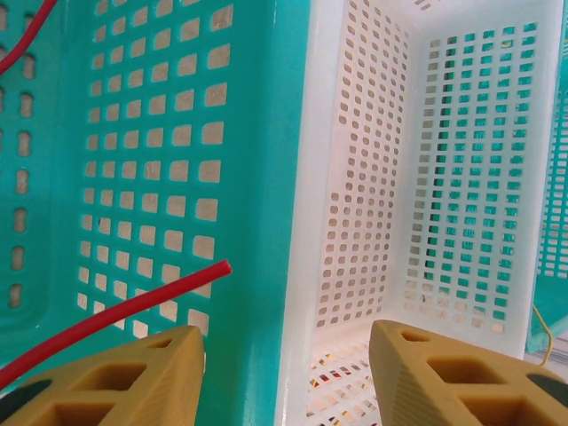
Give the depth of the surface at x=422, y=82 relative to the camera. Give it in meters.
Roughly 0.311 meters.
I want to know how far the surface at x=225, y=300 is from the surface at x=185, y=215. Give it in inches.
Roughly 1.1 inches.
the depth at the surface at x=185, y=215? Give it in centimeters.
Roughly 10.0 centimeters.
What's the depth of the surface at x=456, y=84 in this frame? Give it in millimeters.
Roughly 297 millimeters.
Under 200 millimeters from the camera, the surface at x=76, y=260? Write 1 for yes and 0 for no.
1
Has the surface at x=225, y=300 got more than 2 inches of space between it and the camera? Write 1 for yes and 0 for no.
1
